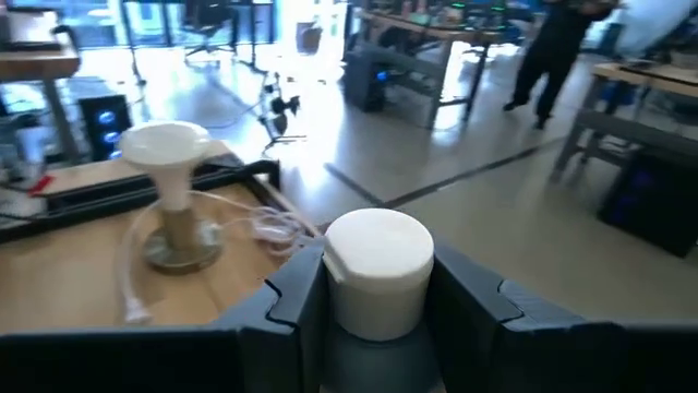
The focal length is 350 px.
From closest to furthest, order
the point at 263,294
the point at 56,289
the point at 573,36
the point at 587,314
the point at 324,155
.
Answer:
the point at 263,294 → the point at 56,289 → the point at 587,314 → the point at 324,155 → the point at 573,36

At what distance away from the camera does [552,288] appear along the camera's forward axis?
1706mm

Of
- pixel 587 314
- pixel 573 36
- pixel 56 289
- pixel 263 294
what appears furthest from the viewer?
pixel 573 36

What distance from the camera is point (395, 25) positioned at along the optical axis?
10.888 feet

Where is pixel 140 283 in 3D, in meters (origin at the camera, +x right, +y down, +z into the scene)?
(-0.252, 0.110, 0.429)

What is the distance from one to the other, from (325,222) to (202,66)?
334.4cm

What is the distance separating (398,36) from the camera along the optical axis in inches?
138.21

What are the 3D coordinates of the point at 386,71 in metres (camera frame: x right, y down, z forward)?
(0.388, -1.187, 3.472)

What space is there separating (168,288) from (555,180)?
2.875 meters

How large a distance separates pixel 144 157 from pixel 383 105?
3.427m

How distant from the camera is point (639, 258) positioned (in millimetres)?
1957

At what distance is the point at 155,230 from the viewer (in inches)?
19.16

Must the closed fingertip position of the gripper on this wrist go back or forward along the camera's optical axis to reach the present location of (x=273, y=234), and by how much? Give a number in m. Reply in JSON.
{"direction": "forward", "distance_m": 0.383}

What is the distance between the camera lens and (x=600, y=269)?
186.0cm

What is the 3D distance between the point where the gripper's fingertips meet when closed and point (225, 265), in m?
0.407

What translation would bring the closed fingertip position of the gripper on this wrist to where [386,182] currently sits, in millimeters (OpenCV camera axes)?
(259, -87, 2315)

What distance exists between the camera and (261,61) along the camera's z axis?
4641 millimetres

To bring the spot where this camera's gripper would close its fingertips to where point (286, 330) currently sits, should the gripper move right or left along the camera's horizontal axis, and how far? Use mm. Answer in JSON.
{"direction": "left", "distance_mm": 20}

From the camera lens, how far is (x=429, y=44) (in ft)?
10.689

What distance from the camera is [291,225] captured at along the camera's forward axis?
498 mm

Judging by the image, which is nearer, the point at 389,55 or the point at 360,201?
the point at 360,201

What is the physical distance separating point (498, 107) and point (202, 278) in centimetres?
420.5

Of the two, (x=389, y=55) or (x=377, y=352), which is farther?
(x=389, y=55)

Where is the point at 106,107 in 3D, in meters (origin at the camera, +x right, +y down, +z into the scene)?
(-1.313, -0.465, 1.918)

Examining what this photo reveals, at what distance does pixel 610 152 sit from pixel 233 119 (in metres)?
2.914

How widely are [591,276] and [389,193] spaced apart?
3.874ft

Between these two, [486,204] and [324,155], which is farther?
[324,155]
